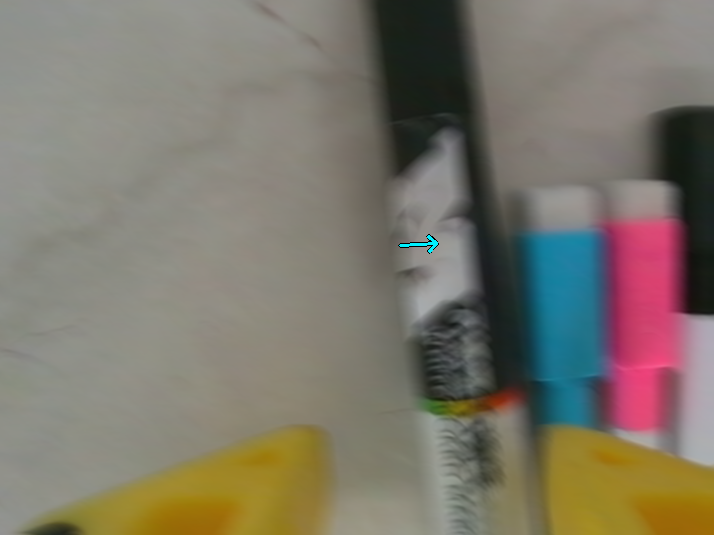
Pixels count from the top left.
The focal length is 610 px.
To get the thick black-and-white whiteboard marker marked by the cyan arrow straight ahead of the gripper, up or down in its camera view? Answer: Camera frame says up.
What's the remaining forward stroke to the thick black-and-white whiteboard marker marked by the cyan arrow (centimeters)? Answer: Looks like 1.2 cm.
